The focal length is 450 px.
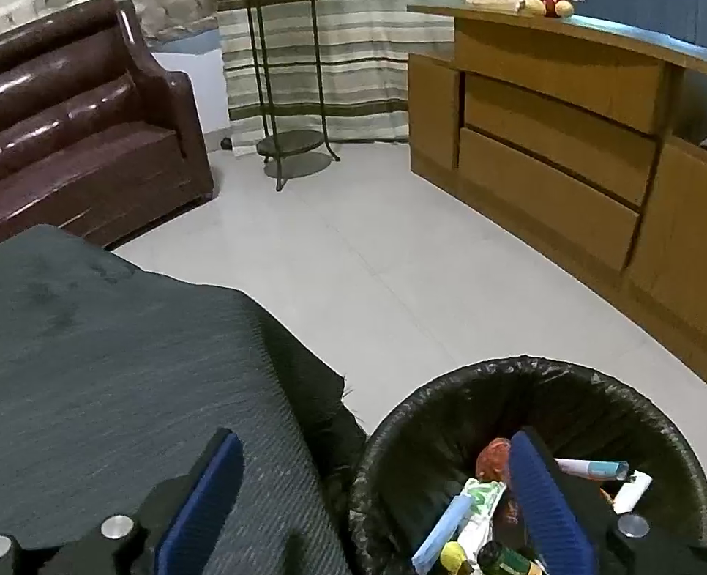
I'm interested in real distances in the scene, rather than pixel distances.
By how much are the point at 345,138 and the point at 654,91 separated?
4.771 feet

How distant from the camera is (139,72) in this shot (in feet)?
5.12

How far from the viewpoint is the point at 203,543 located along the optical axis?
78 mm

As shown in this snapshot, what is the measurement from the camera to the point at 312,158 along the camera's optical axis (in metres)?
1.83

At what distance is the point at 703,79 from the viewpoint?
2.213ft

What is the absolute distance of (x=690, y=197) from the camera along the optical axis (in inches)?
27.78

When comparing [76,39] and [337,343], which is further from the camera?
[76,39]

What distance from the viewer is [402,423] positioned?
284 mm

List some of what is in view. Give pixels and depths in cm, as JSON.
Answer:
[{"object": "black plastic bag", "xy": [525, 376], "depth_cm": 30.9}, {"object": "collected trash", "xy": [495, 552], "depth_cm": 25.7}, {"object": "table", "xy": [12, 406], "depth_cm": 18.6}, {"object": "pale tiled floor", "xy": [393, 274], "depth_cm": 121.7}]

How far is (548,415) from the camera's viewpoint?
1.038ft

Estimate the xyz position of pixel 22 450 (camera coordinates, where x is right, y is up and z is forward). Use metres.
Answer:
(-0.160, -0.073, 0.163)

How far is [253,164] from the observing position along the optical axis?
76.47 inches

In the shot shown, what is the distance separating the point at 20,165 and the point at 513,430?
193.0 centimetres

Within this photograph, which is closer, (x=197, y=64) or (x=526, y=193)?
(x=526, y=193)

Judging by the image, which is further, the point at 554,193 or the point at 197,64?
the point at 197,64

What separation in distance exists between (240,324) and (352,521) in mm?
122

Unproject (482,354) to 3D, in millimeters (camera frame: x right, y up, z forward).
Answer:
(283, -144, 957)

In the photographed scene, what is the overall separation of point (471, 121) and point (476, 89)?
0.352 feet
